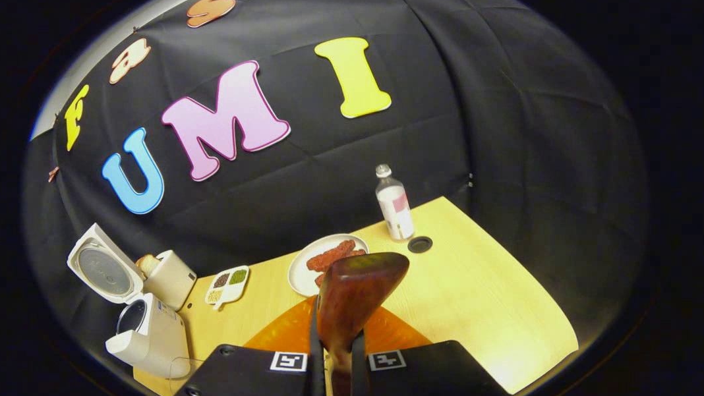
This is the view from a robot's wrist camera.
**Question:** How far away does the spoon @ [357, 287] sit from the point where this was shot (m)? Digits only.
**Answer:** 0.068

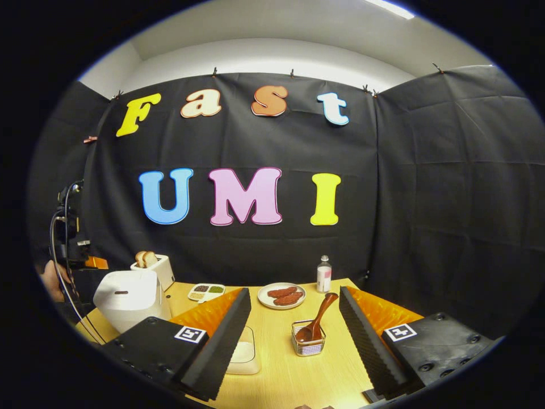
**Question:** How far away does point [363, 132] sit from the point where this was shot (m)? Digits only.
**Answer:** 1.015

